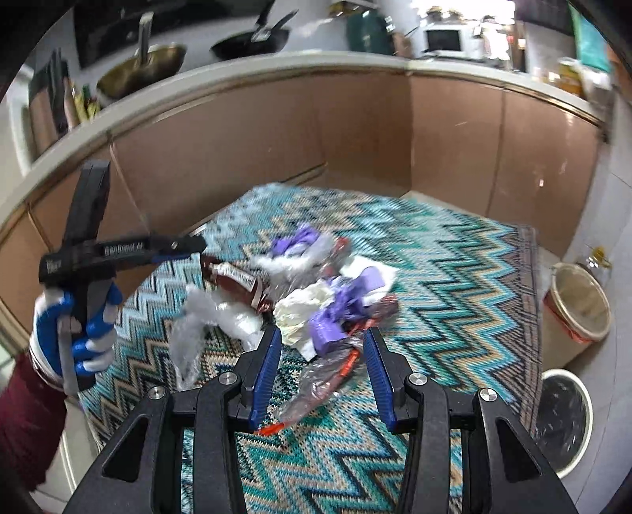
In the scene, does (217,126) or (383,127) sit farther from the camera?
(383,127)

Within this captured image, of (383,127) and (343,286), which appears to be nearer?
(343,286)

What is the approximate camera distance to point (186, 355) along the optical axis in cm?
22.2

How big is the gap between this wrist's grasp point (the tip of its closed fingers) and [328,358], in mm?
81

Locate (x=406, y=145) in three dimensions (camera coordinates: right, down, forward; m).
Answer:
(0.404, -0.597, 1.014)

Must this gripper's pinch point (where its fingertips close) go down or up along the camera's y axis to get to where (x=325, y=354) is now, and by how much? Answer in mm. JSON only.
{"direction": "down", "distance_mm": 36}

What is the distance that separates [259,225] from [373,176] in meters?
0.696

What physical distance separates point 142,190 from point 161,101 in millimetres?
205

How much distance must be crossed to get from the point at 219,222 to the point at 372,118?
0.714 metres

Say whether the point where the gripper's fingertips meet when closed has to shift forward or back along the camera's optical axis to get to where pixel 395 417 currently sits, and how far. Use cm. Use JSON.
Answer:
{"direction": "back", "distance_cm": 6.5}

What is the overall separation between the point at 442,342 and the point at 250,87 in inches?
25.72

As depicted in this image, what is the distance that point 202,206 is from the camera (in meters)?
0.544

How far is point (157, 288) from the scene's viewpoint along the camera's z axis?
13.33 inches

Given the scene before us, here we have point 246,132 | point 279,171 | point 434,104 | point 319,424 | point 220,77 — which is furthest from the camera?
point 434,104

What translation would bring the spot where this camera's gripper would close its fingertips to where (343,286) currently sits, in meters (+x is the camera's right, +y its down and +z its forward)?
(0.019, -0.021, 0.100)

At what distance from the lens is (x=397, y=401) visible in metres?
0.069

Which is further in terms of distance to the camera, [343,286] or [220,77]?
[220,77]

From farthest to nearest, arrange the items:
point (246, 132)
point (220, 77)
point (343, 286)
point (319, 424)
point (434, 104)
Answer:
1. point (434, 104)
2. point (246, 132)
3. point (220, 77)
4. point (343, 286)
5. point (319, 424)

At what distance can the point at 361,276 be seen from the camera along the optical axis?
0.735 ft

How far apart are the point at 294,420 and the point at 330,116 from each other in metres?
0.790

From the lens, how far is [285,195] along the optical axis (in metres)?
0.487

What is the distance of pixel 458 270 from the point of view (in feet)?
0.925

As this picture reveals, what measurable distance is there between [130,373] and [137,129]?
0.468 m

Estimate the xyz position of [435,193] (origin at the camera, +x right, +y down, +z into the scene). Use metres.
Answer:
(0.585, -0.394, 1.119)

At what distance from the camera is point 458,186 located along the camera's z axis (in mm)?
988

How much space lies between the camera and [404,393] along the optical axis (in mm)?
72

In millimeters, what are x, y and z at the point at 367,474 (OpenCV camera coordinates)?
(36, 163, 140)
